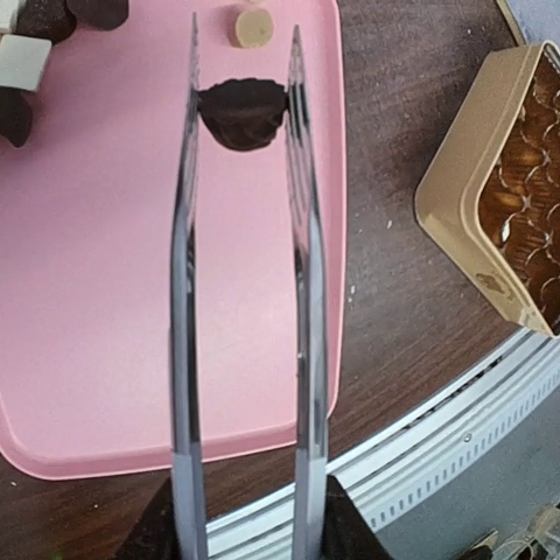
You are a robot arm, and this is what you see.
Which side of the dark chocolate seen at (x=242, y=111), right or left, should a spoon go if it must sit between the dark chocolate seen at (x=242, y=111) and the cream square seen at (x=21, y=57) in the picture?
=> left
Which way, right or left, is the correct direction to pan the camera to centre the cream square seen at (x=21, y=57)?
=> left
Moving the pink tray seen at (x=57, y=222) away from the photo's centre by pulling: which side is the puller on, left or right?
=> left
